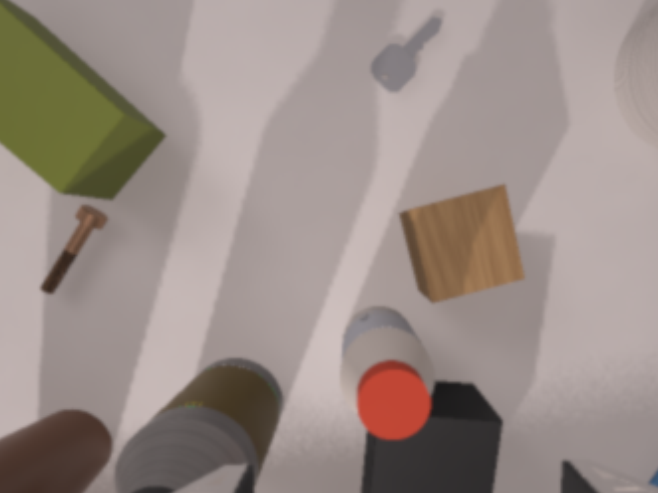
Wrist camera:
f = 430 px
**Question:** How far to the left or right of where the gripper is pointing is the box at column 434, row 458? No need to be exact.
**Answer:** 3 cm right, roughly.

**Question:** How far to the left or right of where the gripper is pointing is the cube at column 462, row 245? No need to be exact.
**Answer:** 4 cm right, roughly.

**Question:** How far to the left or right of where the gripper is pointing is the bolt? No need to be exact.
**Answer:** 18 cm left, roughly.

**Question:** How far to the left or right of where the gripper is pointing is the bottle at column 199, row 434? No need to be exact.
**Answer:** 8 cm left, roughly.

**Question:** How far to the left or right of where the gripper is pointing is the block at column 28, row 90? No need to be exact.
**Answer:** 17 cm left, roughly.

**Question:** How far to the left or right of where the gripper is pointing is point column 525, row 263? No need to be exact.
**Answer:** 9 cm right, roughly.

